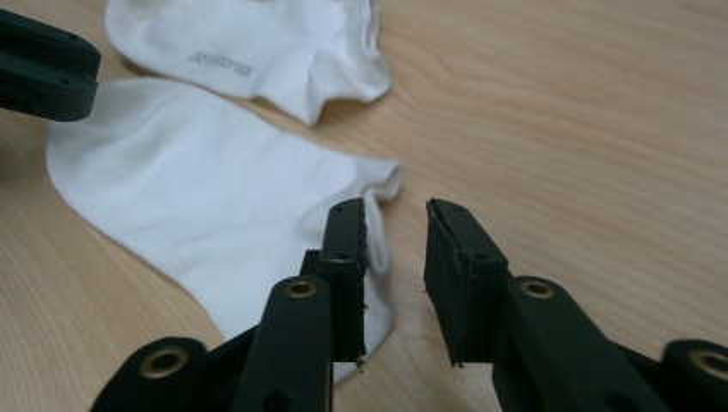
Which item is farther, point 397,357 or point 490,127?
point 490,127

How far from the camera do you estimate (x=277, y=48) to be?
20.5 centimetres

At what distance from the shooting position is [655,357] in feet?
0.356

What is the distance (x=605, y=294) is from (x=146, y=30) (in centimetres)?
27.0

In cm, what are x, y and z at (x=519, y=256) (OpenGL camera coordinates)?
(5.4, -1.8, -12.9)

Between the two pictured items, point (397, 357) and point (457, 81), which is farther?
point (457, 81)

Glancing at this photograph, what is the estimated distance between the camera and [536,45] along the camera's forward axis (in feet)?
0.615

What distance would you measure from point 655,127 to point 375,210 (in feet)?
0.405

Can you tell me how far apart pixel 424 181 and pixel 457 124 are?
0.112 ft

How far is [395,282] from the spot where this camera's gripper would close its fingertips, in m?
0.023

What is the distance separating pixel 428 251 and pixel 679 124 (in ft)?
0.436

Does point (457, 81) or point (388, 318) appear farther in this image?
point (457, 81)

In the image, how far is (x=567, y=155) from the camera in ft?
0.492

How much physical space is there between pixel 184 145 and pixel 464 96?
0.131 meters

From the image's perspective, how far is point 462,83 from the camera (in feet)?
0.585

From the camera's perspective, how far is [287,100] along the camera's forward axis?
18.2 centimetres

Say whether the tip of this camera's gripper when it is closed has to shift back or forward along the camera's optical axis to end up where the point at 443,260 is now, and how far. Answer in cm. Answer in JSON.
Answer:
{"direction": "back", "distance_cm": 2.8}

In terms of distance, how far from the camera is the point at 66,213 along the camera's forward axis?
0.163 meters

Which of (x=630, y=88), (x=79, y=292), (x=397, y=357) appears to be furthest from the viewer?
(x=630, y=88)

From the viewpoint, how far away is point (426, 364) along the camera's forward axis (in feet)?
0.376

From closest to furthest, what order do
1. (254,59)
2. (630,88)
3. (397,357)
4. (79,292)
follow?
(397,357) → (79,292) → (630,88) → (254,59)

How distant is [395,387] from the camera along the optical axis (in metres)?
0.112

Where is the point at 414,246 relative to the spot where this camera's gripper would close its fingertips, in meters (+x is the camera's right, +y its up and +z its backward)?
(0.009, -0.008, -0.021)

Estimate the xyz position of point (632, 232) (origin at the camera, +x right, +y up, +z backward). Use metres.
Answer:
(0.094, -0.009, -0.130)

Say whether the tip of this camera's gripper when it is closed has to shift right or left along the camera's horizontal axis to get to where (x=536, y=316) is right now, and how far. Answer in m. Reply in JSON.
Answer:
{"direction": "right", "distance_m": 0.020}

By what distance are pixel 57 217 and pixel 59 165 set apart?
0.089ft

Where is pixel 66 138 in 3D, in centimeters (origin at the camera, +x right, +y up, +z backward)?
(-14.3, 3.2, -17.8)
